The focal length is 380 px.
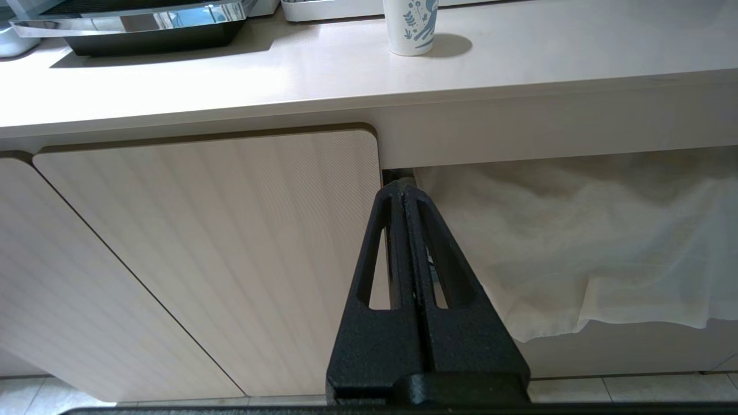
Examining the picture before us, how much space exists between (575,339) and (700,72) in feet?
2.051

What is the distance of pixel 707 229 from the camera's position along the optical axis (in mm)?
669

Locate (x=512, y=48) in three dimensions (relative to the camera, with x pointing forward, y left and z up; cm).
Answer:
(44.3, -16.8, 19.2)

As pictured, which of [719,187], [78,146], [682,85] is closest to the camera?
[682,85]

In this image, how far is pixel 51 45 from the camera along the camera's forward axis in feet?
1.882

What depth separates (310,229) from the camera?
1.713ft

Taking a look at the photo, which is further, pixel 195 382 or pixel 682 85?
pixel 195 382

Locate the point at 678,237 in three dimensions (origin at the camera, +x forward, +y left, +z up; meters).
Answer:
(0.679, -0.561, -0.049)

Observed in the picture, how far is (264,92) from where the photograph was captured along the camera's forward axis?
0.410m

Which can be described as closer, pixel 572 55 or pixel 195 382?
pixel 572 55

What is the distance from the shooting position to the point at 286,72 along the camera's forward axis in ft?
1.446

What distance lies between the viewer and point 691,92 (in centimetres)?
39.2

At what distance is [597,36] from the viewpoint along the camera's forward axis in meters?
0.449

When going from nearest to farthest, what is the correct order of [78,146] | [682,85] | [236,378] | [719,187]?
[682,85]
[78,146]
[719,187]
[236,378]

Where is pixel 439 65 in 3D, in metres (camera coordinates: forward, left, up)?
(0.425, -0.077, 0.165)

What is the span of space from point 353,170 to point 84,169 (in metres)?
0.322

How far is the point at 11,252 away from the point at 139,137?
33.6 cm

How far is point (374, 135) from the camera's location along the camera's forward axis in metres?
0.414

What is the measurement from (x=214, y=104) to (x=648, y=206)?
0.718 metres

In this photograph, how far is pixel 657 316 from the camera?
0.723 metres

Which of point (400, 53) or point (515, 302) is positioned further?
point (515, 302)

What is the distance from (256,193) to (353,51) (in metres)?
0.216

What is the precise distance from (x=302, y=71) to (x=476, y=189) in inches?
16.04
